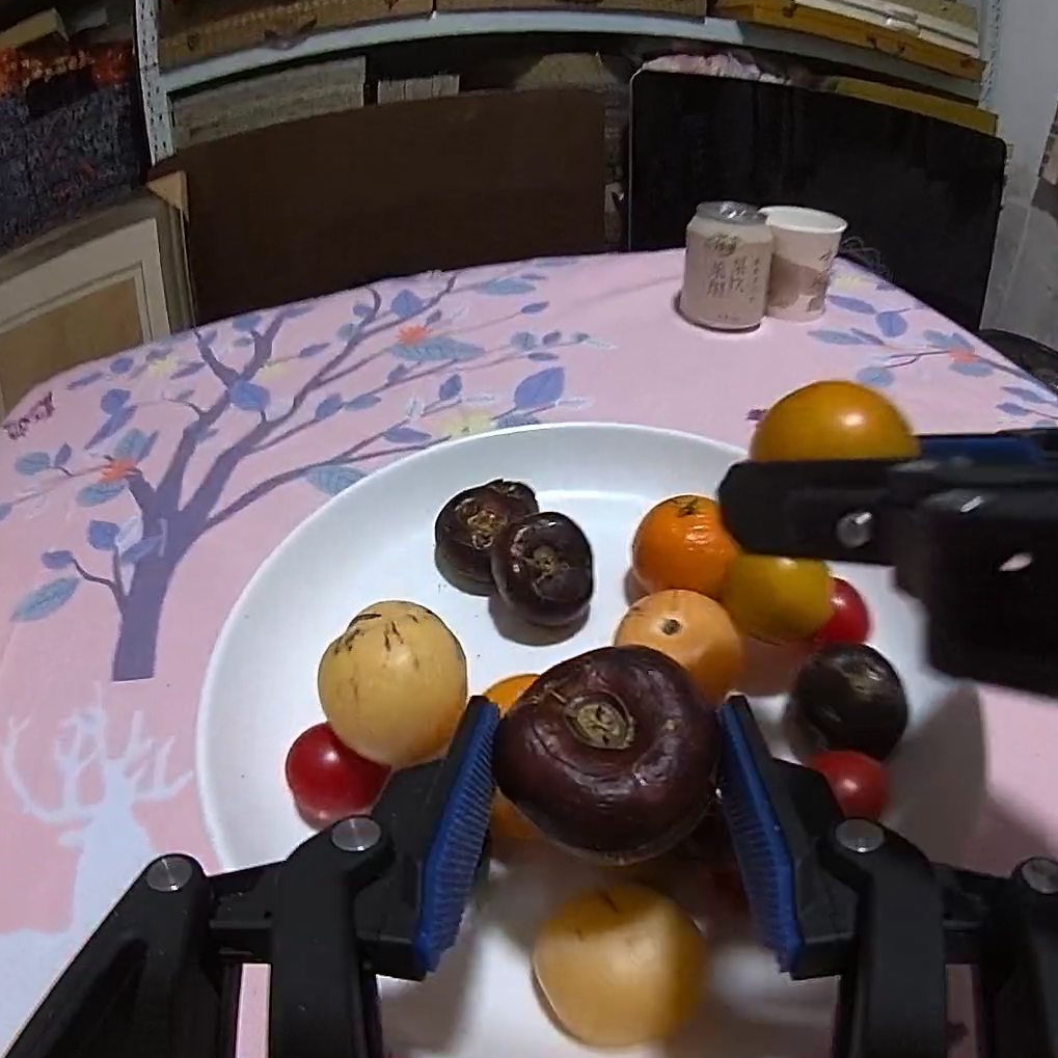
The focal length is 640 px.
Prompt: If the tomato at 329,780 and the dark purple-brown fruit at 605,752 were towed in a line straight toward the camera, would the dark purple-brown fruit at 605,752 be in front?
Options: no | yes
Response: yes

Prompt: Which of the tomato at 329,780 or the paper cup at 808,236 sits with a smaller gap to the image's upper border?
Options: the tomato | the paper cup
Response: the paper cup

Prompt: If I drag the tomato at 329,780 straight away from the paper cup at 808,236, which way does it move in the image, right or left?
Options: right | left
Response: left

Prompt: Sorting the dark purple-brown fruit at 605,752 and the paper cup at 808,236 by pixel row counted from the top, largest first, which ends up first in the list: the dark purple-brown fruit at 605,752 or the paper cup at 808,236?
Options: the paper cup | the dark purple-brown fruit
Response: the dark purple-brown fruit

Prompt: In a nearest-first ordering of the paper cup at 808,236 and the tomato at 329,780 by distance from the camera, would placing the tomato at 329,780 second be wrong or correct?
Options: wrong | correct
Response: wrong

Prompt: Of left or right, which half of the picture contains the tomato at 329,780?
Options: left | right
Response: left

